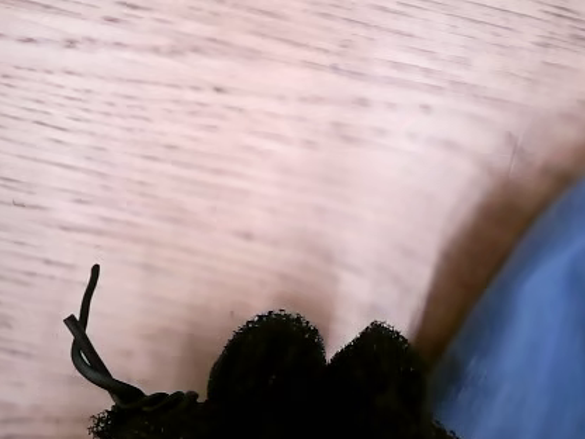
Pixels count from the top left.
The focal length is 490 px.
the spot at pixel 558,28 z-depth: 3.7 in
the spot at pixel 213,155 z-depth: 3.5 in
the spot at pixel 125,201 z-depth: 3.5 in
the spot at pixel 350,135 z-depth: 3.6 in
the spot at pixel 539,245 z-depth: 3.3 in
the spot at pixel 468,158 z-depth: 3.8 in
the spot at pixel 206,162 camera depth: 3.6 in
